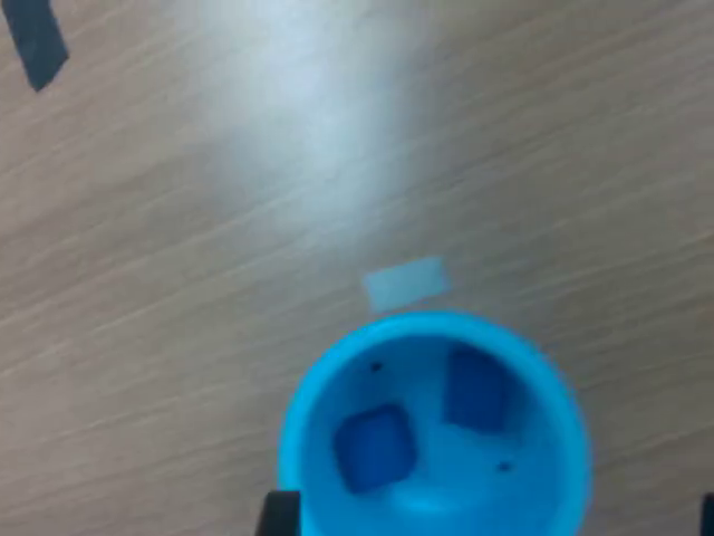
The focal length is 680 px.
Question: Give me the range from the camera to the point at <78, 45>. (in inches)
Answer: About 12.3 inches

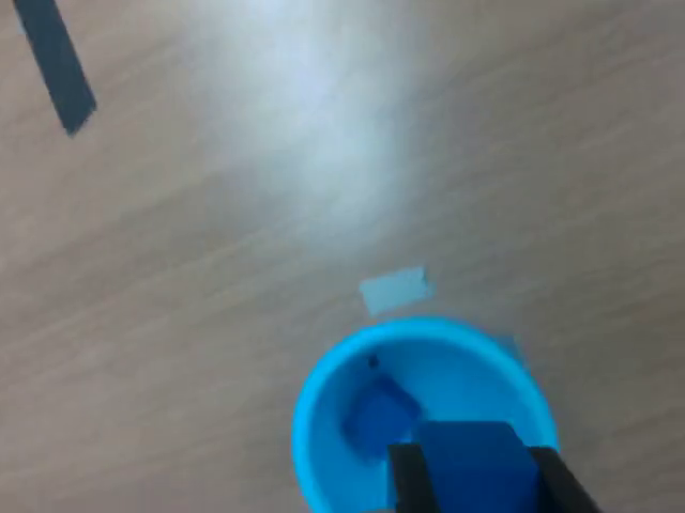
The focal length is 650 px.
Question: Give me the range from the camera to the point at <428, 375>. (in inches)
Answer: About 12.3 inches

